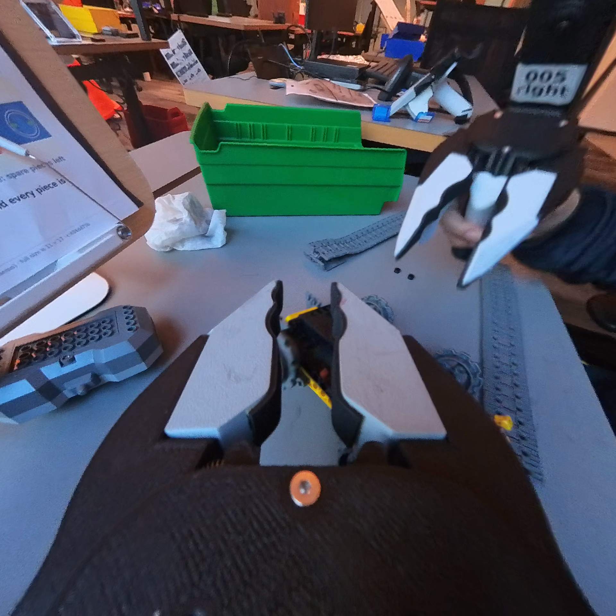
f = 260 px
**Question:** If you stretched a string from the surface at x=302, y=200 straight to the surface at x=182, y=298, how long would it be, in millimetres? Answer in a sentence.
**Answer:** The actual distance between the surface at x=302, y=200 and the surface at x=182, y=298 is close to 228 mm.

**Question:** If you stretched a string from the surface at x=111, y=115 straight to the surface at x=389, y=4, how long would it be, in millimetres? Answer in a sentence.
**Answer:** The actual distance between the surface at x=111, y=115 and the surface at x=389, y=4 is close to 2820 mm.

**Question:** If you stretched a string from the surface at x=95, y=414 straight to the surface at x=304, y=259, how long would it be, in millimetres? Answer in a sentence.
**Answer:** The actual distance between the surface at x=95, y=414 and the surface at x=304, y=259 is close to 256 mm.

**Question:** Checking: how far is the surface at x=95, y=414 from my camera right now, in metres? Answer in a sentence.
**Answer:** The estimated depth of the surface at x=95, y=414 from the camera is 0.192 m.

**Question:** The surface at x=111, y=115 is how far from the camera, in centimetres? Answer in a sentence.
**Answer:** The distance between the lens and the surface at x=111, y=115 is 257.7 cm.

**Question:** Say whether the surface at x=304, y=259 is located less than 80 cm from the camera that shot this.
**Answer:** Yes.

